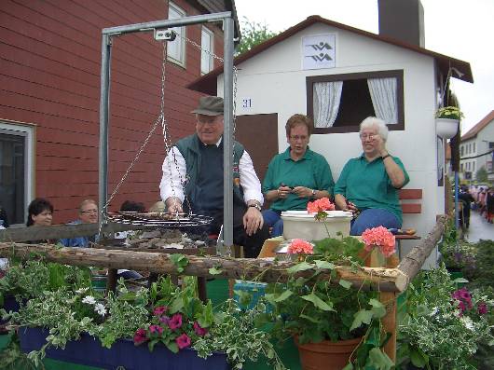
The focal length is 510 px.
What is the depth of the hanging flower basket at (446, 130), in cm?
438.7
